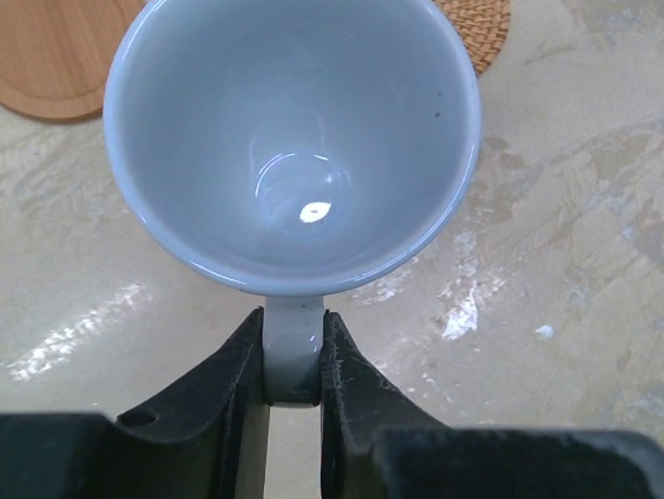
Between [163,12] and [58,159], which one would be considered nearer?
[163,12]

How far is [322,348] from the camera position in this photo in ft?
0.358

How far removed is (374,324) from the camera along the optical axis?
258 millimetres

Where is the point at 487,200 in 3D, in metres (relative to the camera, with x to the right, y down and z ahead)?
(0.086, -0.027, 0.272)

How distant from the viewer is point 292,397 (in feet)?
0.383

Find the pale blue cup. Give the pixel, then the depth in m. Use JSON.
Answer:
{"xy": [290, 120], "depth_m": 0.152}

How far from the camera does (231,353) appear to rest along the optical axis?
0.103 m

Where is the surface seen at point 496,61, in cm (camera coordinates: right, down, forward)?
(9.4, -10.8, 27.9)

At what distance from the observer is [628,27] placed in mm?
293

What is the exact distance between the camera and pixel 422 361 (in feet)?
0.851

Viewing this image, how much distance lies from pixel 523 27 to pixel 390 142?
0.198 m

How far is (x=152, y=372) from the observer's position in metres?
0.241

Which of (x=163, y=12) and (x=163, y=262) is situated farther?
(x=163, y=262)

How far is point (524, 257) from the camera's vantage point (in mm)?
272

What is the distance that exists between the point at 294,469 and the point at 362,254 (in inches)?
6.96

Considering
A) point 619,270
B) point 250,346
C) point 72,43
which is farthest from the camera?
point 619,270

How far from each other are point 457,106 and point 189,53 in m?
0.067

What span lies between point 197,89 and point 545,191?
21.6 cm
